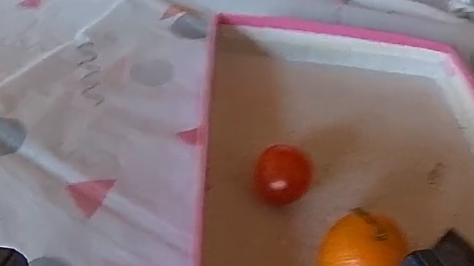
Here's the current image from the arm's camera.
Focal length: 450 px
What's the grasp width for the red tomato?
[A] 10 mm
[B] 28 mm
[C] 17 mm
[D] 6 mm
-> [B]
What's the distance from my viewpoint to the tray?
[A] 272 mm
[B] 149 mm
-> [A]
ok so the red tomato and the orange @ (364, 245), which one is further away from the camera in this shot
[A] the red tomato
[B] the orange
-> [A]
